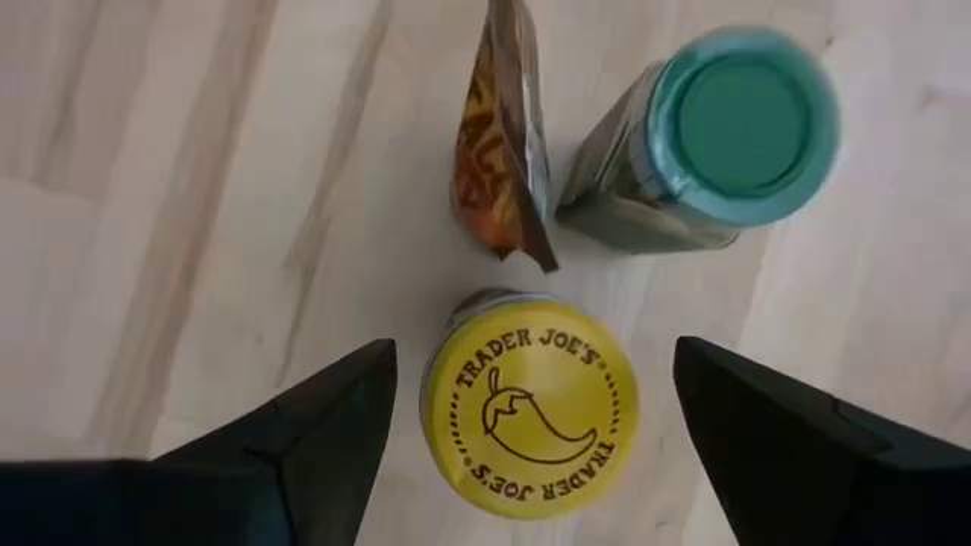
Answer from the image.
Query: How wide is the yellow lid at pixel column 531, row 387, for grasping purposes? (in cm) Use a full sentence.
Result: The physical width of the yellow lid at pixel column 531, row 387 comes out to 4.7 centimetres.
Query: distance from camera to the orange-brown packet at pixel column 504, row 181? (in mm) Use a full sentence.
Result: Measured from the camera, the orange-brown packet at pixel column 504, row 181 is 109 millimetres away.
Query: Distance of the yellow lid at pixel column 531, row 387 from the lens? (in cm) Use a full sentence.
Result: From the viewpoint of this photo, the yellow lid at pixel column 531, row 387 is 10.6 centimetres away.
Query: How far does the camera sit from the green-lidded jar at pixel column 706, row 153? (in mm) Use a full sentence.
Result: The range from the camera to the green-lidded jar at pixel column 706, row 153 is 109 millimetres.
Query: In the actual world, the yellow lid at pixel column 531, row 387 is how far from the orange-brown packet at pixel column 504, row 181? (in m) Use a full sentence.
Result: Between the yellow lid at pixel column 531, row 387 and the orange-brown packet at pixel column 504, row 181, the distance is 0.045 metres.
